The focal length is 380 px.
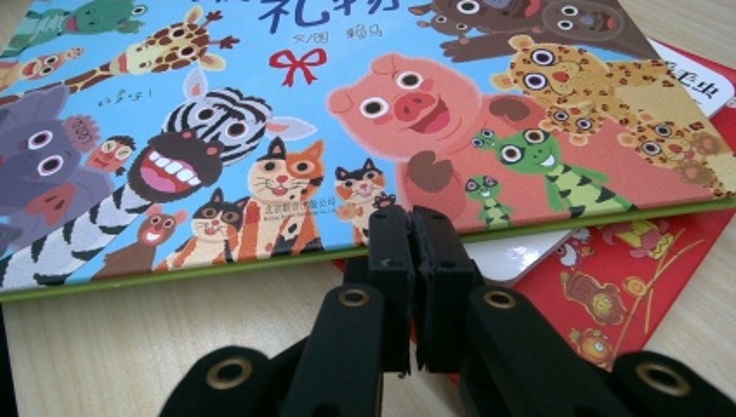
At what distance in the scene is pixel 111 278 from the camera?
0.326 feet

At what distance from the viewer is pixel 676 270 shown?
12.5cm

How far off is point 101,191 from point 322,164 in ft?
0.227

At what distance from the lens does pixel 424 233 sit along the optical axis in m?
0.080

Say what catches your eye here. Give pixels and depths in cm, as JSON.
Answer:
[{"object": "red book", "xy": [641, 251], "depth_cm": 12.2}]

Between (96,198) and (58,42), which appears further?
(58,42)

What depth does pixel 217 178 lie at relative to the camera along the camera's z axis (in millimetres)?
110

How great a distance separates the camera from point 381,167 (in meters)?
0.106

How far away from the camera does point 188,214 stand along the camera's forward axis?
104 millimetres

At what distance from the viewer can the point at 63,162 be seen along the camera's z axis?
0.421 feet

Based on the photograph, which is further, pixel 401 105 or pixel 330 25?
pixel 330 25

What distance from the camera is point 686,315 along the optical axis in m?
0.119

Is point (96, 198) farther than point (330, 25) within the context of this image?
No

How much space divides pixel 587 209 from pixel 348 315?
0.230ft

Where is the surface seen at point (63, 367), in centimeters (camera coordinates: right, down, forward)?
(-10.2, 5.3, 12.6)

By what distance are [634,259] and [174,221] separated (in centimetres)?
13.9

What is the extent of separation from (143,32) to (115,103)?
5.0cm

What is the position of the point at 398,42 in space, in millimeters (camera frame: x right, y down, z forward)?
(12, -66, 150)
